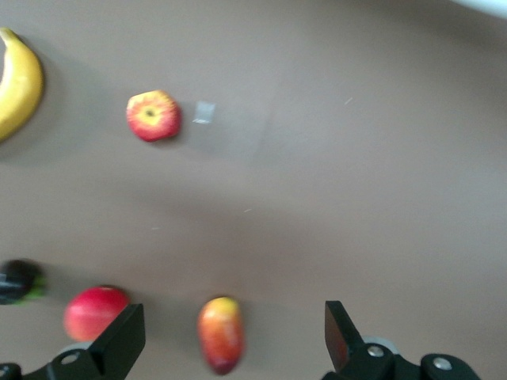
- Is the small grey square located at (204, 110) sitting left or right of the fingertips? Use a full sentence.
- For alignment with the small grey square located at (204, 110), the direction of travel is left.
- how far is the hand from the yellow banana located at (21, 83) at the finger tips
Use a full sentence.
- The straight-line distance between the gripper tips and the yellow banana located at (21, 83) is 44.5 centimetres.
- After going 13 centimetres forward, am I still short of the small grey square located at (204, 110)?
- Yes.
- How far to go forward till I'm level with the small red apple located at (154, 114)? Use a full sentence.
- Ignoring sideways offset, the small red apple located at (154, 114) is ahead of the fingertips along the approach axis by 24.3 centimetres.
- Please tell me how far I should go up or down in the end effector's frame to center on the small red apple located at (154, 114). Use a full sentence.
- The gripper's vertical error to the small red apple located at (154, 114), expressed in its own frame, is 14.3 centimetres up.
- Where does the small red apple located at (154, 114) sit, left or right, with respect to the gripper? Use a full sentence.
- From the hand's current position, the small red apple located at (154, 114) is to the left.
